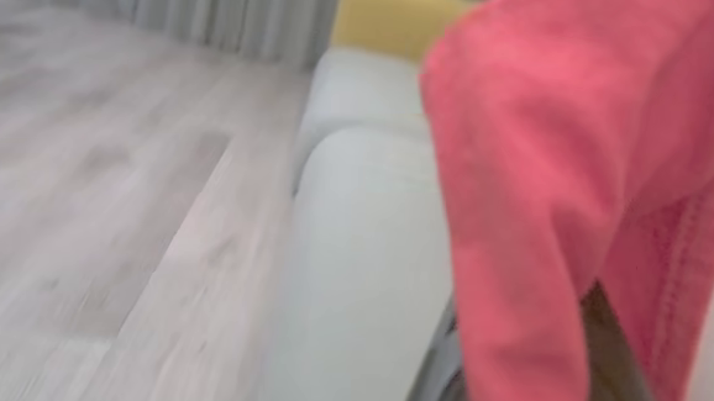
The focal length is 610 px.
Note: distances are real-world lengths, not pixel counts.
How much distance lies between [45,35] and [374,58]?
1.479 m

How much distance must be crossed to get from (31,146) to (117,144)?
0.221 metres

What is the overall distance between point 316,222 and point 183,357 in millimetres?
368

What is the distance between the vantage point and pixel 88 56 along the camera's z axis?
9.186ft

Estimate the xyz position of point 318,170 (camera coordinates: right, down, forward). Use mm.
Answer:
(-73, -62, 1293)

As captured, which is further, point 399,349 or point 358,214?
point 358,214

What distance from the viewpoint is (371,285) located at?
828 millimetres

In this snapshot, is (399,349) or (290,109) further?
(290,109)

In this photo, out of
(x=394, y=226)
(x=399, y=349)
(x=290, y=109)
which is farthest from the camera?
(x=290, y=109)

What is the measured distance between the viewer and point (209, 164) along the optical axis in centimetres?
203.4

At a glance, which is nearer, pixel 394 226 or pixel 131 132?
pixel 394 226

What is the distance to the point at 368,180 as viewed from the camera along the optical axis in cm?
117.8

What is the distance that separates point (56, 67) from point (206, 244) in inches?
54.62

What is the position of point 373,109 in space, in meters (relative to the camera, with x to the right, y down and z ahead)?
(0.049, -0.254, 1.712)

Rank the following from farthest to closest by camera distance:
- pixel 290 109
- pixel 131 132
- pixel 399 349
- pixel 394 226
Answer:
pixel 290 109 → pixel 131 132 → pixel 394 226 → pixel 399 349

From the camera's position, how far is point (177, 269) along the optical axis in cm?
145.5

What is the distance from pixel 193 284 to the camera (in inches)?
55.65

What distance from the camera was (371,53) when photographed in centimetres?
250.0

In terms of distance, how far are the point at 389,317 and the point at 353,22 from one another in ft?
7.005

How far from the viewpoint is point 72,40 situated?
2.994 meters

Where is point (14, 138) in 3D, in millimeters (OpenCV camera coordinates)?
(-896, -169, 1889)

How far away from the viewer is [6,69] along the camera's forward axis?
94.71 inches

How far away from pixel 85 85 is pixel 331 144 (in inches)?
54.76
